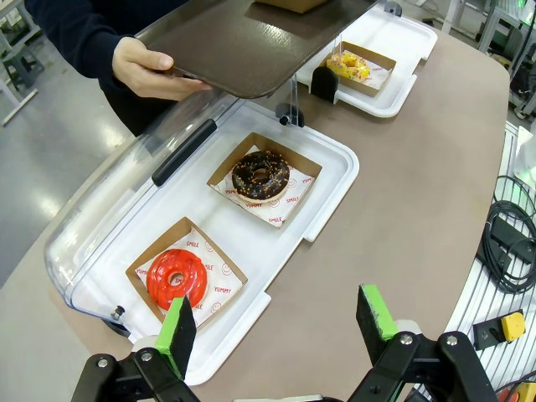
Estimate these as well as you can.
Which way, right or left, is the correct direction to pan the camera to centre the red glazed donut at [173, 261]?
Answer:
Left
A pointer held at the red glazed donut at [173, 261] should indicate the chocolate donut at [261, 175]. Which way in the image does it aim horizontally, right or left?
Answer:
Right
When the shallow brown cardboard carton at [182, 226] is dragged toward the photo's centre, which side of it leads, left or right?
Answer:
Right
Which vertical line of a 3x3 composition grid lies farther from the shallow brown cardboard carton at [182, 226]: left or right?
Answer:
Right
